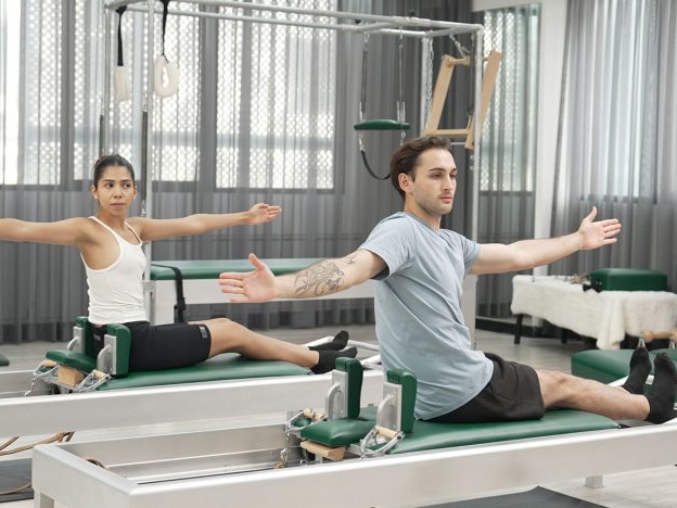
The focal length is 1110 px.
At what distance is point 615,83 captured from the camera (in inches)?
254

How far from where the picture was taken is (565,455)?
2.53 meters

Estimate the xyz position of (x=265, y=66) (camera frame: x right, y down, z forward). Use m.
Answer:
(-0.45, -1.15, 6.82)

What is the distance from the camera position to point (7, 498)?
312 centimetres

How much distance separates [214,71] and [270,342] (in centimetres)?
338

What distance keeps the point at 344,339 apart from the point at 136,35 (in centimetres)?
304

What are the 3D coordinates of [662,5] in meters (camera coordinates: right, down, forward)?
(1.79, -1.37, 6.11)

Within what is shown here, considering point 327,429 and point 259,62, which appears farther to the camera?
point 259,62

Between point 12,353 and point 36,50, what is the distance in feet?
5.46

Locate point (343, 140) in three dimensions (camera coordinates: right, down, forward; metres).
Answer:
(0.03, -0.74, 7.18)

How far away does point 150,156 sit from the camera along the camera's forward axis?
4081mm

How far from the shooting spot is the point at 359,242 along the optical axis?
7.39 m

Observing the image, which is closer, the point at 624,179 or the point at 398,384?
the point at 398,384

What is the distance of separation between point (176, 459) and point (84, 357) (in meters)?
0.75

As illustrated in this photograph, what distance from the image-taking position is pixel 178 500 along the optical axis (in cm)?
209

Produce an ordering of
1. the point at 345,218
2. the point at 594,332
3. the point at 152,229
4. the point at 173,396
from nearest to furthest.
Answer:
the point at 173,396 < the point at 152,229 < the point at 594,332 < the point at 345,218

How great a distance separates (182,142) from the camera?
260 inches

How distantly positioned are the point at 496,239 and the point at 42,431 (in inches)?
187

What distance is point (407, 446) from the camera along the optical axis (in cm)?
240

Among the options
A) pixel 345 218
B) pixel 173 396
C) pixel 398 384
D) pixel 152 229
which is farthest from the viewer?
pixel 345 218

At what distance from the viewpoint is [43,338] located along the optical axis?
20.4 ft

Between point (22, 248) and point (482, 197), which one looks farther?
point (482, 197)

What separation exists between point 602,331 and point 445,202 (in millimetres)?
3395
